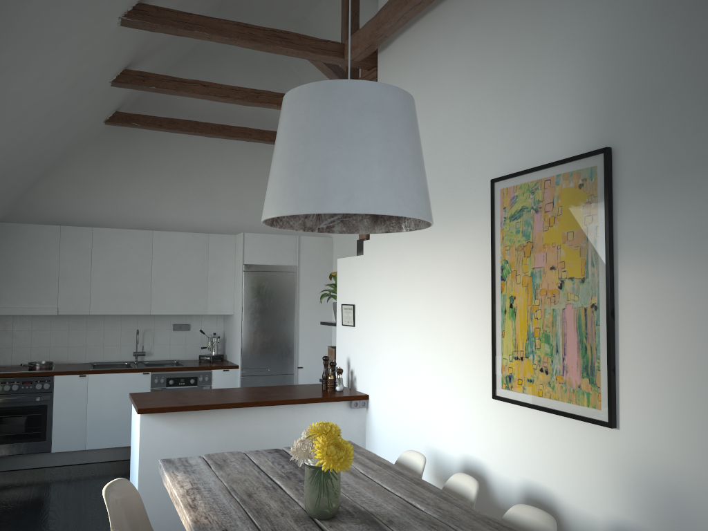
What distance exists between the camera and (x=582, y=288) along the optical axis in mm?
2711

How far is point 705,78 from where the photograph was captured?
2.24 metres

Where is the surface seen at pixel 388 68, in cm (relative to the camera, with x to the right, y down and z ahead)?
(26, -147, 457)

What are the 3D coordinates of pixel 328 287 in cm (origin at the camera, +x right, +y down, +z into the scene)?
(-29, 26, 711)

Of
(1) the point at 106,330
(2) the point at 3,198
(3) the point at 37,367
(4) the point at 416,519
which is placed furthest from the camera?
(1) the point at 106,330

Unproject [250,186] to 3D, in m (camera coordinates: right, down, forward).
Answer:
(-1.27, -0.98, 7.55)

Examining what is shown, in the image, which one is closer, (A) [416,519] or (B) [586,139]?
(A) [416,519]

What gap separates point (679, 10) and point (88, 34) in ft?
10.8

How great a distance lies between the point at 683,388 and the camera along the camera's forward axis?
228 centimetres

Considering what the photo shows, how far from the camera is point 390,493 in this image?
2750mm

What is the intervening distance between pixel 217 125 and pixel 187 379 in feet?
9.33

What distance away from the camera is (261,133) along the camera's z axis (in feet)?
23.6

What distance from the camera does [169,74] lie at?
284 inches

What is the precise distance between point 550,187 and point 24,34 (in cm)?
269

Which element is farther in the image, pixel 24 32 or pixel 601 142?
pixel 24 32

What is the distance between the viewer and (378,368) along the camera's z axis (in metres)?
4.57

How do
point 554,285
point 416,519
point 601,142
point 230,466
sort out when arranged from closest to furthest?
point 416,519, point 601,142, point 554,285, point 230,466

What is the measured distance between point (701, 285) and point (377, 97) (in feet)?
4.48

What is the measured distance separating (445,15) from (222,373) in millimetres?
4323

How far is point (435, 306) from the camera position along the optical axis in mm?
3867

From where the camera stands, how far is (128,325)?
690 cm

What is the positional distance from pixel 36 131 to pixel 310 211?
11.4ft

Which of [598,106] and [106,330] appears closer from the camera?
[598,106]
